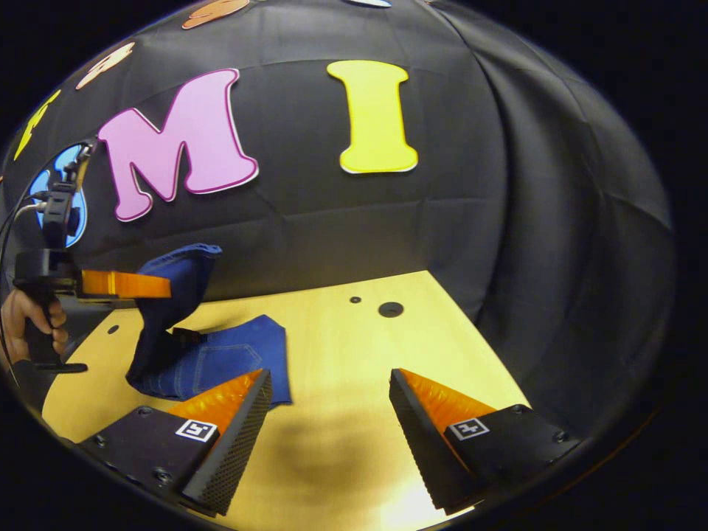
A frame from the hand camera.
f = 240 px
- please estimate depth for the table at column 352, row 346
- 38.1 cm
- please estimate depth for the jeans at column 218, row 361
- 31.8 cm
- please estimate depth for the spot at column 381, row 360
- 34.8 cm
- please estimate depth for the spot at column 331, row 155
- 39.9 cm
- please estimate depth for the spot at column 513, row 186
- 49.1 cm
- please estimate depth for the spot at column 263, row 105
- 31.9 cm
